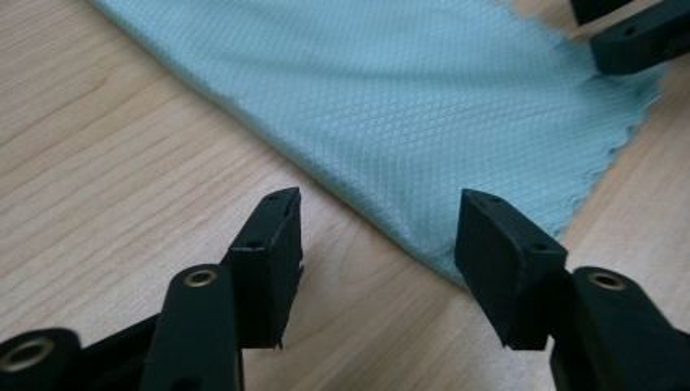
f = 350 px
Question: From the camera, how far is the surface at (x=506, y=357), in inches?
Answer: about 4.0 inches

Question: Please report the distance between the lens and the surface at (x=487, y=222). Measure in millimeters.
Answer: about 78 millimeters

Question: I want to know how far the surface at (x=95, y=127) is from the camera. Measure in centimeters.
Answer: about 13.7 centimeters

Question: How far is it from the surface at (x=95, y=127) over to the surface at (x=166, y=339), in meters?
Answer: about 0.121 meters

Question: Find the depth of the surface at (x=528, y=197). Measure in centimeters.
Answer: about 12.0 centimeters

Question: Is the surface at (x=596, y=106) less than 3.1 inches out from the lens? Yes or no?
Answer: no

